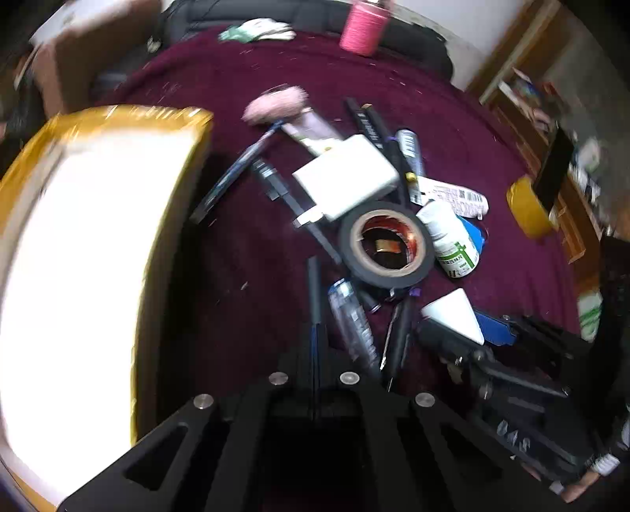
Nearer to camera: the point at (x=399, y=414), or the point at (x=482, y=288)?

the point at (x=399, y=414)

Measure how far the point at (x=237, y=429) and the point at (x=247, y=374) are from each other. A rough figure will do.

0.07 metres

The point at (x=425, y=314) or the point at (x=369, y=470): which one is farther away from the camera?

the point at (x=425, y=314)

Please report the distance between the lens and the point at (x=247, y=374). A rough figure will do.

0.12 metres

depth from camera for the point at (x=123, y=142)
A rough figure will do.

0.14 metres

Need depth of the point at (x=237, y=429) from the camera. A rough figure will do.

0.05 metres

